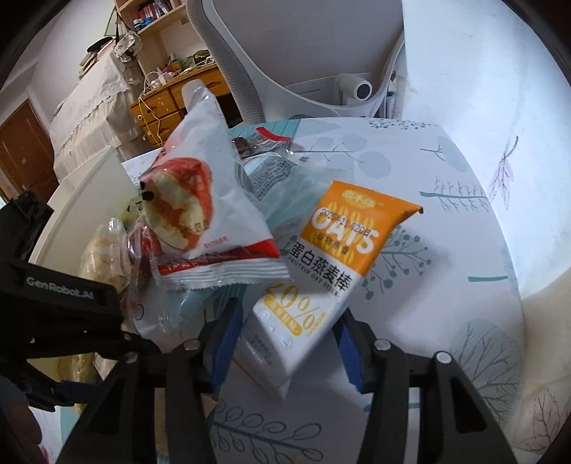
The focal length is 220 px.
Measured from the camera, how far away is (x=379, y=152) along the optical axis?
0.20 m

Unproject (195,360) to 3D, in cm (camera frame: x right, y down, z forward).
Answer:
(-3.5, 4.4, 7.0)

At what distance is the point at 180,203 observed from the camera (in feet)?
0.27

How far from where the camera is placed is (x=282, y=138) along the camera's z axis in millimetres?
242

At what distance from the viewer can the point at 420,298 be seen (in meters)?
0.12

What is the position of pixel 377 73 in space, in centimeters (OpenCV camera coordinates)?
(22.3, -42.4, 37.9)

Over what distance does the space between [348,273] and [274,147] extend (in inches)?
7.63

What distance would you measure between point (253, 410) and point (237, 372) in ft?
0.09

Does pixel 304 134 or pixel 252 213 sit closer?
pixel 252 213

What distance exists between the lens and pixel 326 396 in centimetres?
10.1

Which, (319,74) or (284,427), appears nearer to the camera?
(284,427)

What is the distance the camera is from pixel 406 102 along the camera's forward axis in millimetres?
251

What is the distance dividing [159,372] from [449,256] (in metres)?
0.19

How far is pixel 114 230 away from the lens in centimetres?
14.4

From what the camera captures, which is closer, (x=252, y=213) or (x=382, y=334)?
(x=252, y=213)

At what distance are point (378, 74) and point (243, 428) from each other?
0.65 m

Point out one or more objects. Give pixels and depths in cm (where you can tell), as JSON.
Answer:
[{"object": "orange-and-white oat bar packet", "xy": [321, 281], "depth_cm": 10.0}, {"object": "white chair", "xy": [292, 45]}]

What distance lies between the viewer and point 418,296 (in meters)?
0.12
